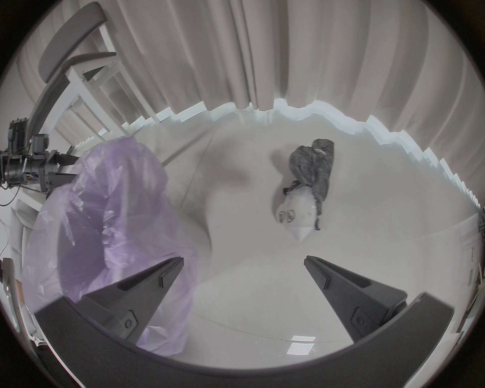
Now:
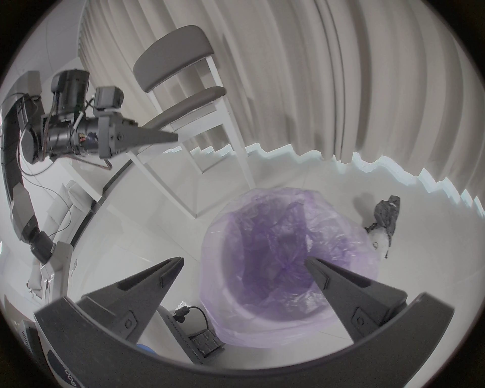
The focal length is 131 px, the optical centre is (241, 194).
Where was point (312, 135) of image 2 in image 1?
[223, 84]
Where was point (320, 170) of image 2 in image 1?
[234, 123]
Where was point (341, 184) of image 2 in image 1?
[258, 135]
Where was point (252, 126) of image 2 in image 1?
[160, 87]
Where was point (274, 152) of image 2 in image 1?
[185, 113]
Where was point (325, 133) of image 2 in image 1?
[231, 76]
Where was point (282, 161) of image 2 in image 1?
[192, 120]
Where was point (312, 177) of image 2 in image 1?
[221, 133]
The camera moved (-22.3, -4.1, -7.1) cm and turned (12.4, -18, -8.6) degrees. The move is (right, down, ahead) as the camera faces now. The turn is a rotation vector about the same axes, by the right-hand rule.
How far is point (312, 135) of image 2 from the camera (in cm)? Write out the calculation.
Same point in image 1: (223, 84)
Lens distortion: too large to triangulate
Depth ≈ 57.1 cm
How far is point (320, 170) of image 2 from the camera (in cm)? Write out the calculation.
Same point in image 1: (234, 123)
Lens distortion: too large to triangulate
Depth ≈ 56.5 cm
